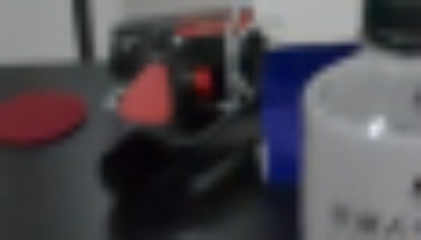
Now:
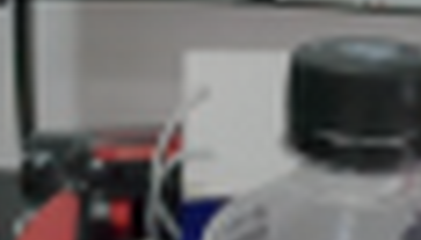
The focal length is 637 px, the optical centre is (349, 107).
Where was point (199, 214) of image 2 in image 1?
[290, 60]
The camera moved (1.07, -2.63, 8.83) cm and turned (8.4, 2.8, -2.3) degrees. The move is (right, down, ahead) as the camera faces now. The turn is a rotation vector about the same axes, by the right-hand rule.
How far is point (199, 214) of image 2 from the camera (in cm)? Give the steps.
Same point in image 1: (290, 60)
Lens distortion: too large to triangulate
Estimated depth ≈ 30.3 cm
